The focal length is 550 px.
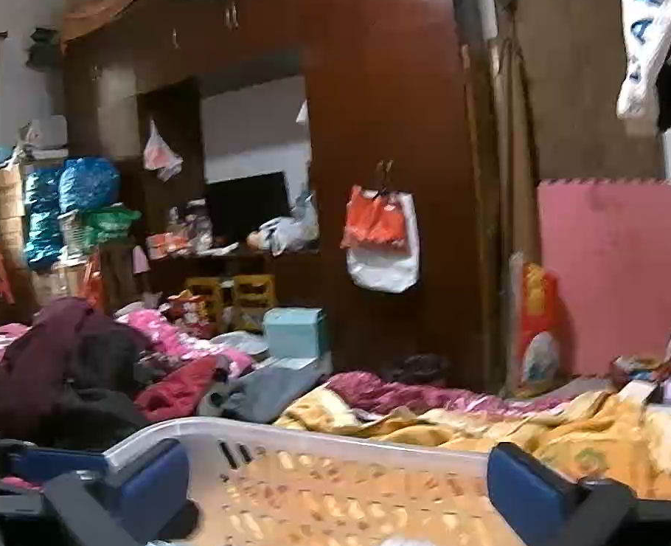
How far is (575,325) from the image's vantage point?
8.112ft

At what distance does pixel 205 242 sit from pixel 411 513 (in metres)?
2.959

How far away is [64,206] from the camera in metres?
2.962

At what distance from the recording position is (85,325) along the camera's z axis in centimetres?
130.7

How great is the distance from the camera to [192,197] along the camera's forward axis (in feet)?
11.094

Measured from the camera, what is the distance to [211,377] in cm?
117.8

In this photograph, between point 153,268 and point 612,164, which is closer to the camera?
point 612,164

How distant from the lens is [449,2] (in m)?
2.168

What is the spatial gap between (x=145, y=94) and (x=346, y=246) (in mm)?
1590

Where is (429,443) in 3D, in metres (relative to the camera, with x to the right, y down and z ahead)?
(0.194, 0.350, 1.089)

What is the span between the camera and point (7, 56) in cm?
326.0

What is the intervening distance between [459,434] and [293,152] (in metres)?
2.366

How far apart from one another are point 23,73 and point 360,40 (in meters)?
2.622

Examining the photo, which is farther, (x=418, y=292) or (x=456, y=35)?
(x=418, y=292)

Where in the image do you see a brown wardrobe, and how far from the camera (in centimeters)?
(383, 120), 240.2 centimeters

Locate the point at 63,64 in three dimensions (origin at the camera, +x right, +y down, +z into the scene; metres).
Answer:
(-1.879, -1.484, 3.320)

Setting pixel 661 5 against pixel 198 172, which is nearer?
pixel 661 5

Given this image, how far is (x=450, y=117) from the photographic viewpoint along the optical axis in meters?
2.262
